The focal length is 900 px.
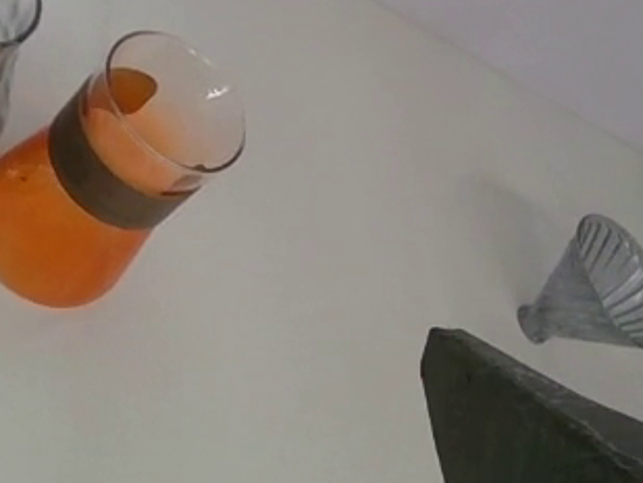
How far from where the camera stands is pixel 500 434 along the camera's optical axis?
0.122 meters

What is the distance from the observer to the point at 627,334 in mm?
668

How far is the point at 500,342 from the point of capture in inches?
27.60

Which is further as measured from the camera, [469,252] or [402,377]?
[469,252]

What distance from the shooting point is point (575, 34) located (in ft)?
2.919

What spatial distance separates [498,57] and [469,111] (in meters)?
0.096

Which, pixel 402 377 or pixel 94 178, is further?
pixel 402 377

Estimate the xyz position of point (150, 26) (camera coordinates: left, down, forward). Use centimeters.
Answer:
(11.7, -14.6, 59.6)

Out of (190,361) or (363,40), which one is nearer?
(190,361)

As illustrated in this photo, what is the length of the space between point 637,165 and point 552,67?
0.185 metres

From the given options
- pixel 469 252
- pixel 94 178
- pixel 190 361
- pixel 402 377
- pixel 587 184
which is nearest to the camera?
pixel 94 178

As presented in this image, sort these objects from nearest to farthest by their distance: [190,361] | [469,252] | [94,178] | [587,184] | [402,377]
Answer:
[94,178] → [190,361] → [402,377] → [469,252] → [587,184]

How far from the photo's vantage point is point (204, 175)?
0.389m

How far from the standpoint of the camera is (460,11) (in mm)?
847

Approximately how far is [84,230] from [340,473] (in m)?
0.225

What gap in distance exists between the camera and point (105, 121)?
0.365m

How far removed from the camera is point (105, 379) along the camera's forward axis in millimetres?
445

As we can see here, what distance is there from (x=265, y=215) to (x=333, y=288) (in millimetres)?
67

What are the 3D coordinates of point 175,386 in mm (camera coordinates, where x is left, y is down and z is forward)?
(79, 78, 474)

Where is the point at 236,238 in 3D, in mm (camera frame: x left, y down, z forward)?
(55, -2, 558)

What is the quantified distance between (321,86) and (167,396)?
1.050 ft

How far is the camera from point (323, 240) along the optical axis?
0.614 m

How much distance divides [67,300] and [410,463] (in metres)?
0.250
